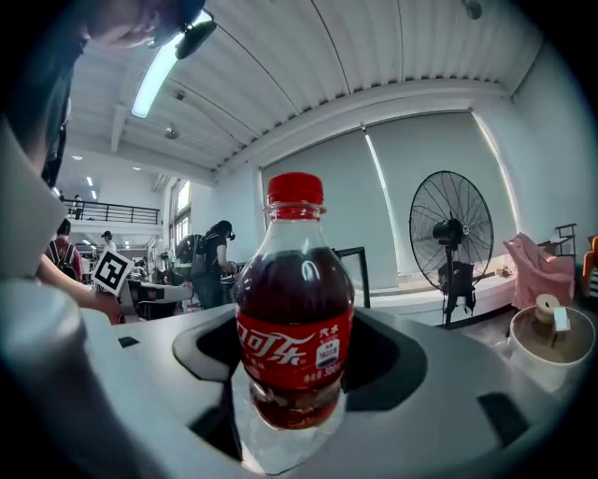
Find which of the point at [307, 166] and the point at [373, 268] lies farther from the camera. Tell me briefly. The more distant is the point at [307, 166].
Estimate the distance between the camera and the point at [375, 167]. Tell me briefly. Depth: 1.52 m.
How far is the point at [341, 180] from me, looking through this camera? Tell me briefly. About 1.72 m from the camera.
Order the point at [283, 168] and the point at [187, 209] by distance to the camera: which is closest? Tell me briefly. the point at [283, 168]
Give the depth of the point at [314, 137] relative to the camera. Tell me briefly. That's 1.78 m.
